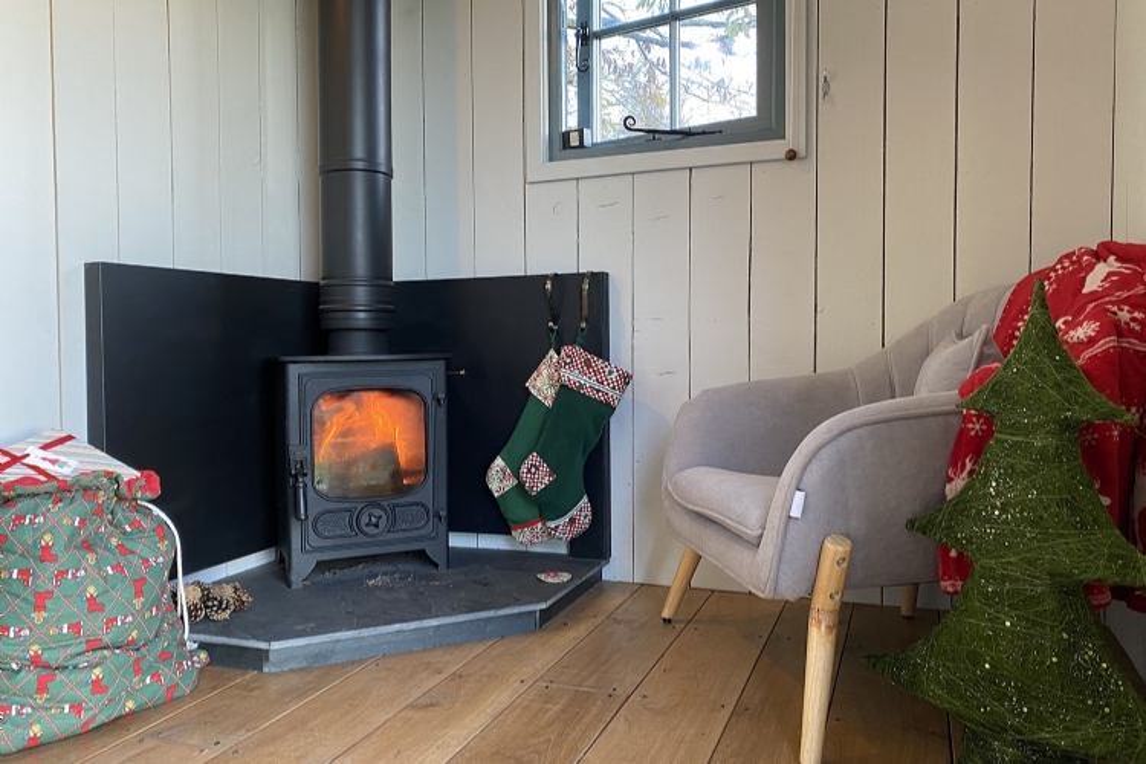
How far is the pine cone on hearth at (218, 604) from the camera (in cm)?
198.9
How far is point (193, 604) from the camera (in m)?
1.98
